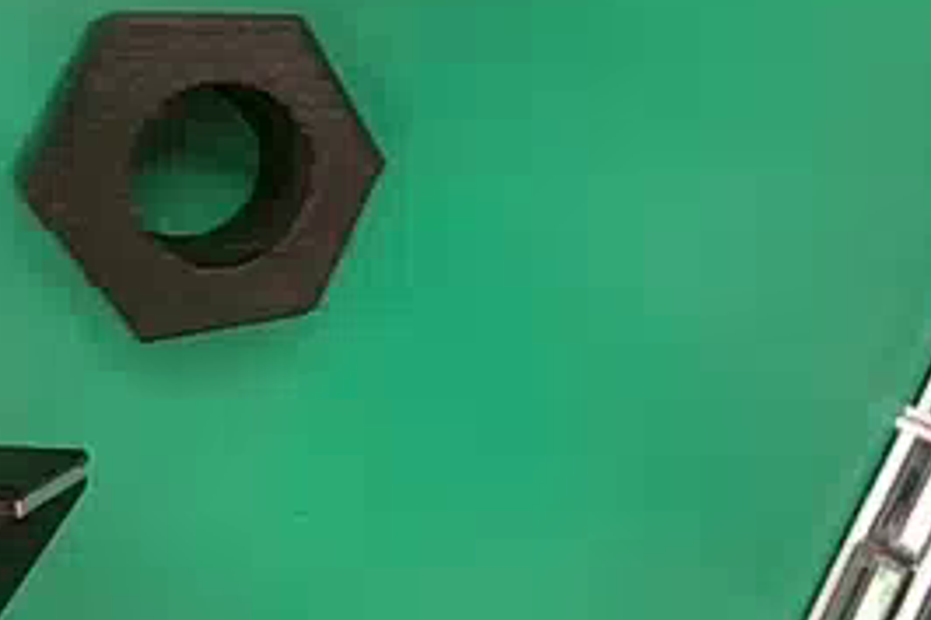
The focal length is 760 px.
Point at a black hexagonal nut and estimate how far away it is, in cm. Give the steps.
Position in the image: (239, 274)
Endpoints: (128, 319), (278, 18)
Size in the image = √((278 - 128)² + (319 - 18)²) = 336 px
Actual size ≈ 8.8 cm
Distance from the camera = focal length · actual size / size in the image = 760 · 8.8 / 336 = 19.9 cm
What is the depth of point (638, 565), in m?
0.391
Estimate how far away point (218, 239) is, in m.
0.235
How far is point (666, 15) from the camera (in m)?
0.344
